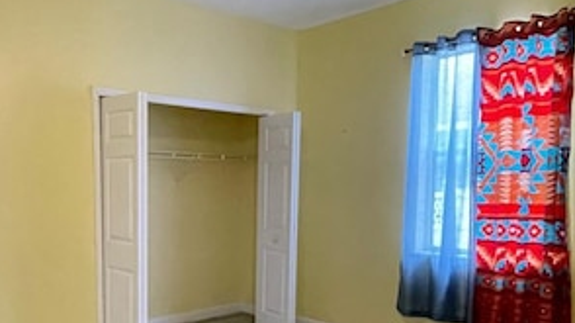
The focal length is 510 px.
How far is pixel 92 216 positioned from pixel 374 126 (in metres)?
2.57

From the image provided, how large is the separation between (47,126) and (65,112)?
17 cm

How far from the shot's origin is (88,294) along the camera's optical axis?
345 centimetres

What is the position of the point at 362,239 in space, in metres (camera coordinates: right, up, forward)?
(0.63, -0.73, 4.79)

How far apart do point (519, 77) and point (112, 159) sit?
285cm

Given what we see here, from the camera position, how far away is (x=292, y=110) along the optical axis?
5.30 m

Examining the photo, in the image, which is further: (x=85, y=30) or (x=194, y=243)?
(x=194, y=243)

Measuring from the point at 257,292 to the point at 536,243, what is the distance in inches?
91.1

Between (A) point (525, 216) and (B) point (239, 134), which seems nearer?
(A) point (525, 216)

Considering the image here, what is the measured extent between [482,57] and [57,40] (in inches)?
119

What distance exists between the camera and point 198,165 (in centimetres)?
536

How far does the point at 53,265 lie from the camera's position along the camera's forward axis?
10.6ft

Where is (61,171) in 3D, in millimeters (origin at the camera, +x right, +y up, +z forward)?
(-1586, -55, 3331)

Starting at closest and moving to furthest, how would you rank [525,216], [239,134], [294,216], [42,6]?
1. [42,6]
2. [525,216]
3. [294,216]
4. [239,134]

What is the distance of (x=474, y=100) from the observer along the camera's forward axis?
420 cm

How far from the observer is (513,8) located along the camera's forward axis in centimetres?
418

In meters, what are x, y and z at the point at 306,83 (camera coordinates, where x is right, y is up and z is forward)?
(0.11, 0.73, 5.29)

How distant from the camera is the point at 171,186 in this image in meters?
5.08

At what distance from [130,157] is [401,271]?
2471 millimetres

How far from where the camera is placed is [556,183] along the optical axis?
385cm

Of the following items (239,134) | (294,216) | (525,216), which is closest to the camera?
(525,216)

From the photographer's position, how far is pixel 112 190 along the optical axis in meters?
3.50

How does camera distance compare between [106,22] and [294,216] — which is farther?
[294,216]
